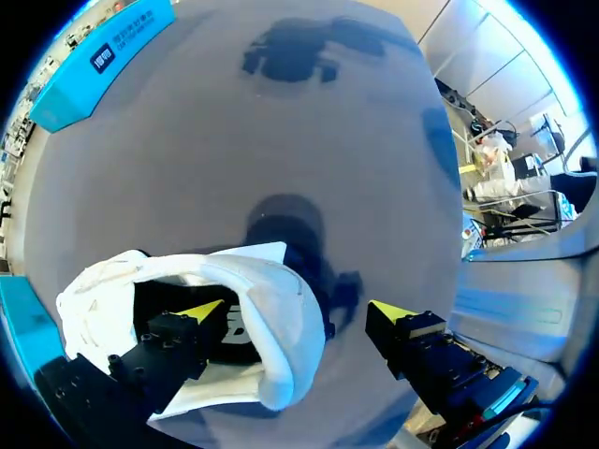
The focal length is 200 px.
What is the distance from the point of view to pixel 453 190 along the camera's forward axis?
205mm

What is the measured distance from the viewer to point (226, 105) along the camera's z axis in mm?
183

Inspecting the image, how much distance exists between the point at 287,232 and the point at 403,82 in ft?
1.002

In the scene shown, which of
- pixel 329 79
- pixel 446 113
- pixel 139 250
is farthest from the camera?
pixel 446 113

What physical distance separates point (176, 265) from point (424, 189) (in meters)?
0.247

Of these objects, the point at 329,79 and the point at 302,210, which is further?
the point at 329,79

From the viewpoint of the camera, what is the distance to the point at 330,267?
17.6 centimetres

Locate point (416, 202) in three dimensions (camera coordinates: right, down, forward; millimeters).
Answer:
(133, -30, 194)

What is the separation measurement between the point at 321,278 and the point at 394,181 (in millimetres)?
129

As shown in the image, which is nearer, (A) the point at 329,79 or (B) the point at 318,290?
(B) the point at 318,290

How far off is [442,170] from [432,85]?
0.207m

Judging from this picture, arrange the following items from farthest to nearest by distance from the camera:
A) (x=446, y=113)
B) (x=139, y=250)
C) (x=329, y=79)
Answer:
(x=446, y=113)
(x=329, y=79)
(x=139, y=250)

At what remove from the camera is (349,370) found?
0.542 ft

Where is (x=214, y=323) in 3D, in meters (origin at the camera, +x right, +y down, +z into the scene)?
(-0.043, 0.048, 0.087)

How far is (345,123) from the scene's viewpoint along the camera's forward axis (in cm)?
19.6

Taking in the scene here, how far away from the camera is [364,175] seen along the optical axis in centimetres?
19.0

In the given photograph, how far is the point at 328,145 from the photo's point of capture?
18.9cm

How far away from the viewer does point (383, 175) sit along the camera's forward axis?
0.632ft

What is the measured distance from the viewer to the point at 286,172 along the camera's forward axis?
0.181 metres

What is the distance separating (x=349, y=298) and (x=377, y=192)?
0.110m

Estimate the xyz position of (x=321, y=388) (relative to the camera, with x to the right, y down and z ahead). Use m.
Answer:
(0.025, 0.171, 0.160)

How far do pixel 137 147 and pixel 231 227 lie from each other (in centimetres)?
16.9

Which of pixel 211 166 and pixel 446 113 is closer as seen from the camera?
pixel 211 166
